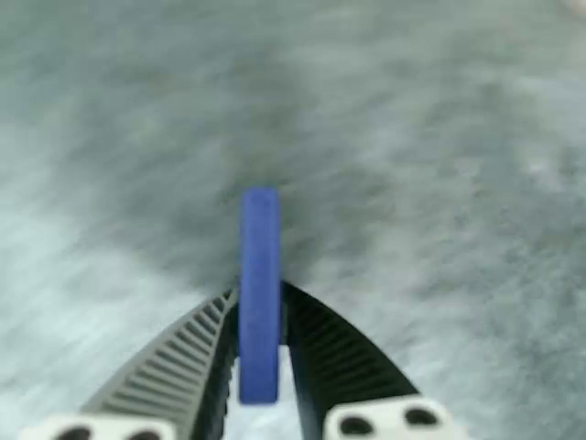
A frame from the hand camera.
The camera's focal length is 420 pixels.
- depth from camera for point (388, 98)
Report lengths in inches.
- 3.6 in from the camera.
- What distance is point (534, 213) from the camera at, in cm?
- Estimated at 11.2 cm.
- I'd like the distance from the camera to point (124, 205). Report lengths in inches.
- Estimated at 4.1 in.
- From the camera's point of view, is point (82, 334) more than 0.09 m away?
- Yep
